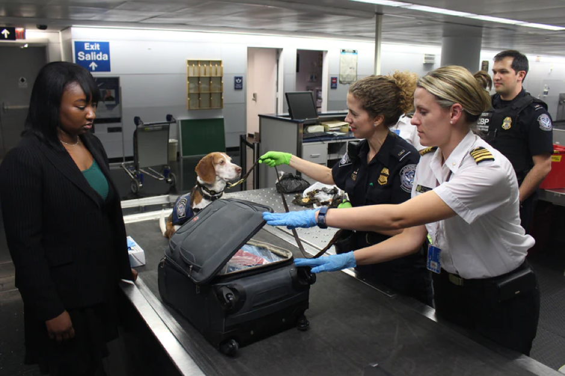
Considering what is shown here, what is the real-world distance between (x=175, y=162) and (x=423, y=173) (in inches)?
342

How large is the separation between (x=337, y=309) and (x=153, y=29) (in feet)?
29.4

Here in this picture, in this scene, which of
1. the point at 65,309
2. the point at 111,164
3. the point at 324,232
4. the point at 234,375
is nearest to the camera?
the point at 234,375

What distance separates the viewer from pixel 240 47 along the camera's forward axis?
10.8 meters

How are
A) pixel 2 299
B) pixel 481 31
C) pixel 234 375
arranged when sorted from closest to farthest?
pixel 234 375 < pixel 2 299 < pixel 481 31

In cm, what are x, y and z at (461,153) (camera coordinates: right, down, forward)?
(64, -12, 155)

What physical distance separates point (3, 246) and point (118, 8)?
3112 millimetres

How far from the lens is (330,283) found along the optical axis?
6.81ft

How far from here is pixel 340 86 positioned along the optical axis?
12.9 metres

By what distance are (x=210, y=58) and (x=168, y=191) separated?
4.26 metres

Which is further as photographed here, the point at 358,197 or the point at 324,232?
the point at 324,232

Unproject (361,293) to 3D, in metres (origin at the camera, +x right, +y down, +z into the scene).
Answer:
(0.36, 0.48, 1.97)

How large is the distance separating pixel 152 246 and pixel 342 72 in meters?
11.1

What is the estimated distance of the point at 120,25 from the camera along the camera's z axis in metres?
8.12

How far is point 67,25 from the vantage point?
8211mm

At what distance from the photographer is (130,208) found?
238 inches

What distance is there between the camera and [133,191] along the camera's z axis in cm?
738

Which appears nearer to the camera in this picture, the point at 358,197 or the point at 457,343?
the point at 457,343

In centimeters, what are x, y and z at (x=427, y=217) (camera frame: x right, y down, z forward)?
(48, 10, 144)

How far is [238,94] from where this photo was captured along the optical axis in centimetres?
1099

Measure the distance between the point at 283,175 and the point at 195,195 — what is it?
179 centimetres

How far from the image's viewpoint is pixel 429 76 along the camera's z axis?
5.20 ft

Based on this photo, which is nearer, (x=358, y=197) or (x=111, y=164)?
(x=358, y=197)
